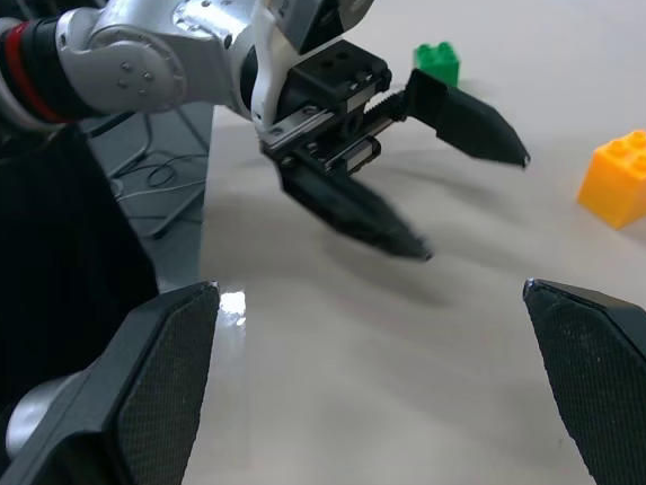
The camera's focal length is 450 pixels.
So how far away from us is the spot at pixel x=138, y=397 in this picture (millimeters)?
61 mm.
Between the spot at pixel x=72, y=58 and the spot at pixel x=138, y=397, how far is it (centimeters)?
24.0 cm.
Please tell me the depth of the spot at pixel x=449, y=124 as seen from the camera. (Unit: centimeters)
22.7 cm.
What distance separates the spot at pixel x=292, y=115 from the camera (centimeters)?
20.3 cm.
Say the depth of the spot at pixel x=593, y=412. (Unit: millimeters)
75 mm.
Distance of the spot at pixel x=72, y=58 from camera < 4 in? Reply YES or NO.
NO.
